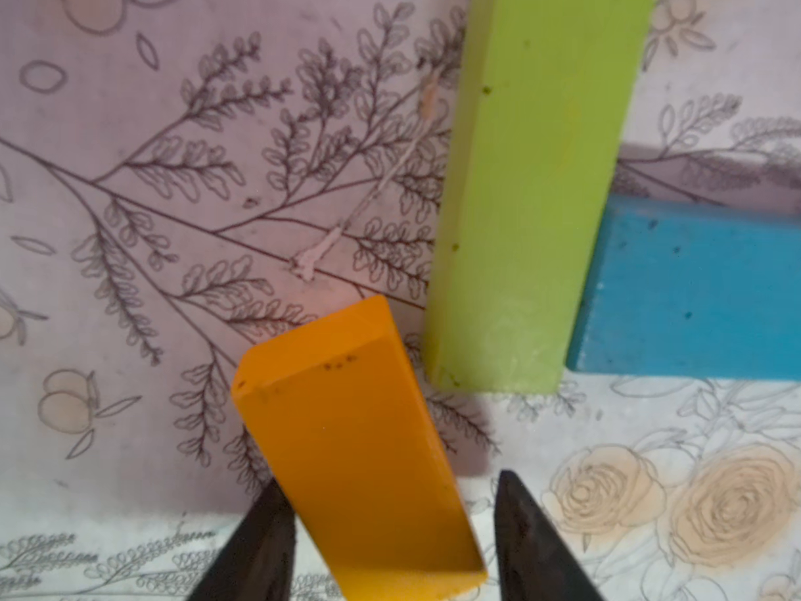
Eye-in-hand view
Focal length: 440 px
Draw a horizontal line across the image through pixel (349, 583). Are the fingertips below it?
No.
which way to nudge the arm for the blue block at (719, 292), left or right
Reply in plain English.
The lateral correction needed for the blue block at (719, 292) is to the right.
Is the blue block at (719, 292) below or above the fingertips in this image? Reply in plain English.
The blue block at (719, 292) appears above the fingertips in the image.
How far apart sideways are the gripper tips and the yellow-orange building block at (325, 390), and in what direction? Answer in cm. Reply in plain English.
The side offset from the fingertips to the yellow-orange building block at (325, 390) works out to 1.2cm left.
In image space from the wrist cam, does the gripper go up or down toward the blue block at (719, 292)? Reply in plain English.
In the wrist camera frame, the gripper points at the blue block at (719, 292) by going up.
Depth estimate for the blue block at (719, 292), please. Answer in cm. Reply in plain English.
In camera coordinates, the blue block at (719, 292) has a depth of 7.7cm.
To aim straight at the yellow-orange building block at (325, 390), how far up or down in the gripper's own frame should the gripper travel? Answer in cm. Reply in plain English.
Relative to where the jaws point in the wrist view, the yellow-orange building block at (325, 390) is 3.5cm up.
